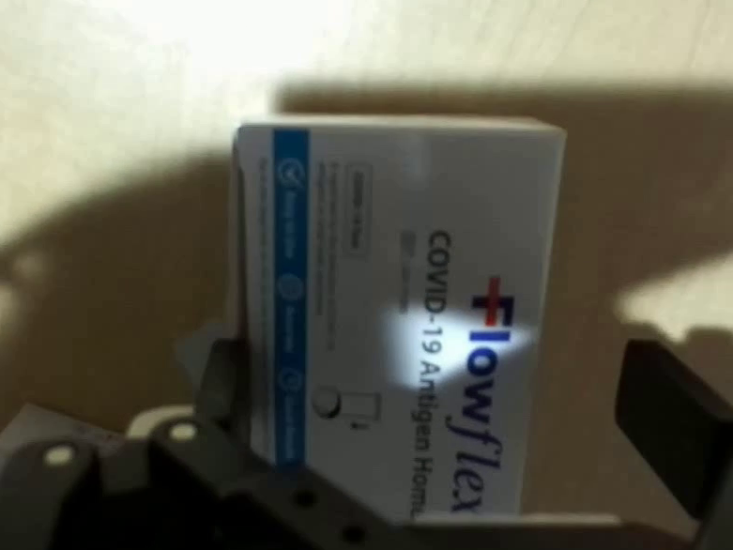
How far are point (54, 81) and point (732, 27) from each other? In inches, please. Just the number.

7.2

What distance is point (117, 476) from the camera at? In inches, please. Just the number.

4.2

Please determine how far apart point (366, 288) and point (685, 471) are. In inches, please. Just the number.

2.8

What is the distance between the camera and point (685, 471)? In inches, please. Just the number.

5.4

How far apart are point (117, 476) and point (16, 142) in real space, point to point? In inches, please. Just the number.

4.9

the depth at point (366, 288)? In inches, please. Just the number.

5.9

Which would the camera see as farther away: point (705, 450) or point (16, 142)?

point (16, 142)

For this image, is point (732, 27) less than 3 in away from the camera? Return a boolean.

false

